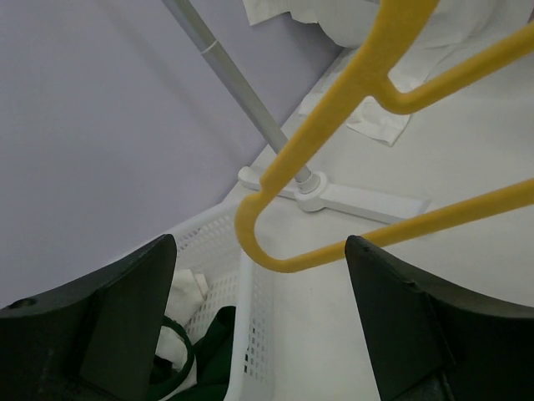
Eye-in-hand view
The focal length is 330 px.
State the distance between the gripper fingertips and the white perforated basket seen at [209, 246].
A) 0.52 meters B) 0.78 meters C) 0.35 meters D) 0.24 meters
C)
